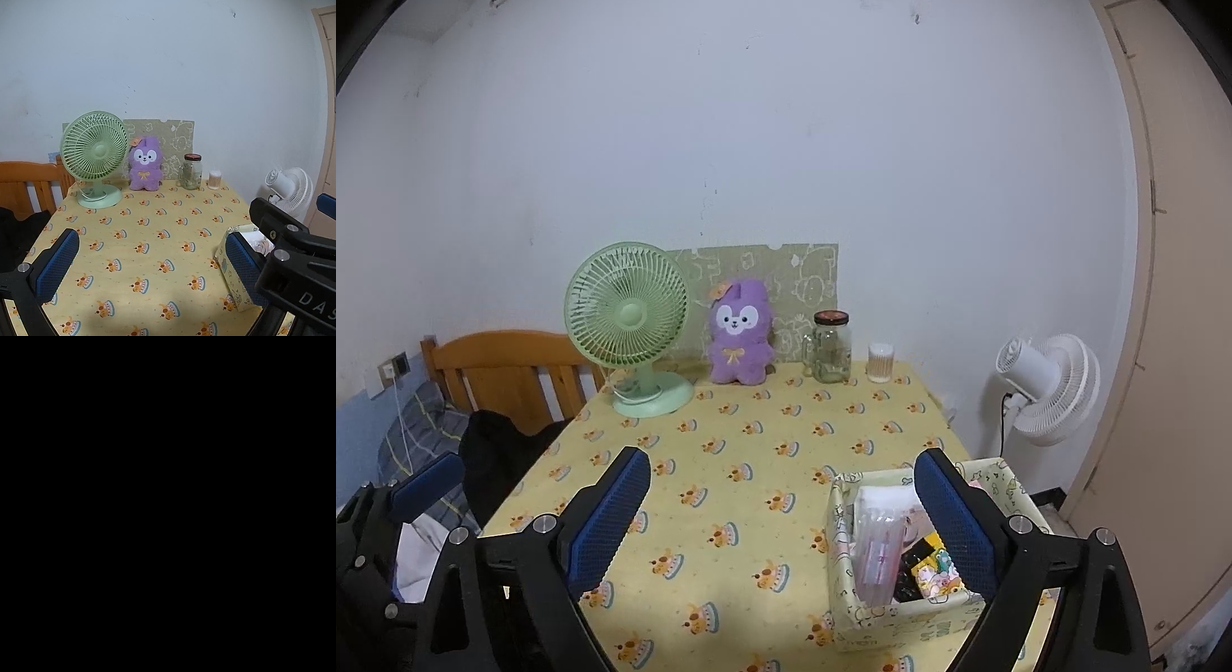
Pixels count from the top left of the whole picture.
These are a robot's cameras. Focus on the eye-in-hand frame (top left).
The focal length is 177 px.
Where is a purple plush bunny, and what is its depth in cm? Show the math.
Pixel: (145, 167)
Endpoints: (144, 137), (146, 190)
Size in the image = sqrt((146 - 144)^2 + (190 - 137)^2) = 53 px
Physical size: about 22.2 cm
Distance = focal length * physical size / size in the image = 177 * 22.2 / 53 = 74.1 cm
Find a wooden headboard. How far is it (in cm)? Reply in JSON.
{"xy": [11, 180], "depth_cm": 72.9}
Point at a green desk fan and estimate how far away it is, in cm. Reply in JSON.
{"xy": [94, 158], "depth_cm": 48.1}
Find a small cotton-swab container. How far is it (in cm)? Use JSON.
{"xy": [214, 179], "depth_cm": 72.0}
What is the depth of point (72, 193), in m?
0.673
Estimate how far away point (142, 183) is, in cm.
70.5
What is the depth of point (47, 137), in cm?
70.6
